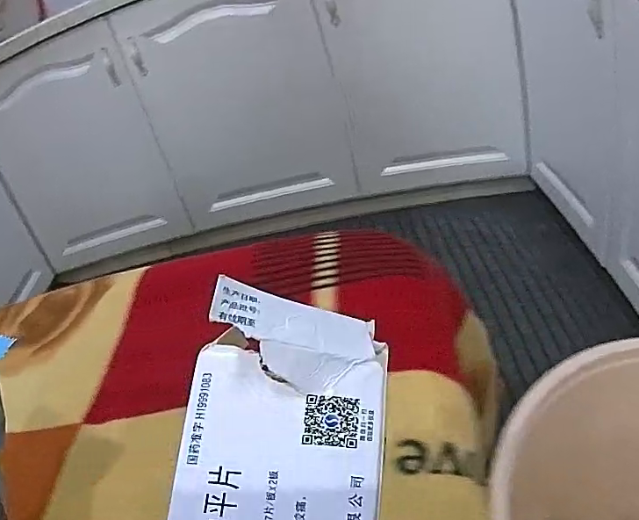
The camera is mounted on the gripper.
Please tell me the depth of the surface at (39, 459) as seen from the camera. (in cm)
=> 24.5 cm.
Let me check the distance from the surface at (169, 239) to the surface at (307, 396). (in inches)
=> 55.5 in.
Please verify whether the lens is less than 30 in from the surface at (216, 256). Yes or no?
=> Yes.
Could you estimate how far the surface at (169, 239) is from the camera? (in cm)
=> 146.3 cm.
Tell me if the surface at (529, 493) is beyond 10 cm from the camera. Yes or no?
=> Yes.
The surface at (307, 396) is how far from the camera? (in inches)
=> 4.5 in.
